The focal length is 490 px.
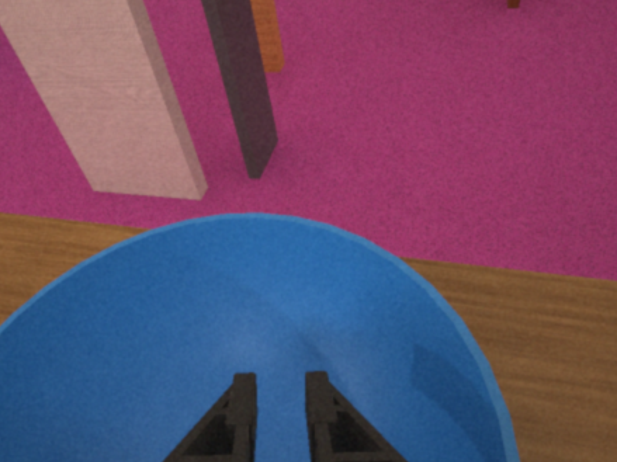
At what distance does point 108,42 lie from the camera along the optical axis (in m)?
1.138

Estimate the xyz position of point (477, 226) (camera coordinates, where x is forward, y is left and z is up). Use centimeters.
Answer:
(127.5, -42.4, 1.2)

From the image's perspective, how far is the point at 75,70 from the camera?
122.6 cm

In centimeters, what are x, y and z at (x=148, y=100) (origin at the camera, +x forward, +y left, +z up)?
(123.9, 41.5, 33.8)

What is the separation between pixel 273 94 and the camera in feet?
6.108

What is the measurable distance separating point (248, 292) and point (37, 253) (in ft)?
0.541

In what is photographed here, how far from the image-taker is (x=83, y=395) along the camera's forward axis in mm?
194

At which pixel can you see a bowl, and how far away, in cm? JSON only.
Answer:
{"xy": [165, 363], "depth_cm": 21.2}

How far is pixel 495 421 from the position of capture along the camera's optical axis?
134mm

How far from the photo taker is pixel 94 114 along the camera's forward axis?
1.322m

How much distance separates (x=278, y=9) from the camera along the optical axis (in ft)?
8.007

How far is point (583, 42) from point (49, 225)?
2.025 m

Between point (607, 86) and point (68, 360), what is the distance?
1.846 m

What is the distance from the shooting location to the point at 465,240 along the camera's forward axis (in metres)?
1.247

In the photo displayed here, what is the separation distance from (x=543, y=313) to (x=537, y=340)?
0.015 m
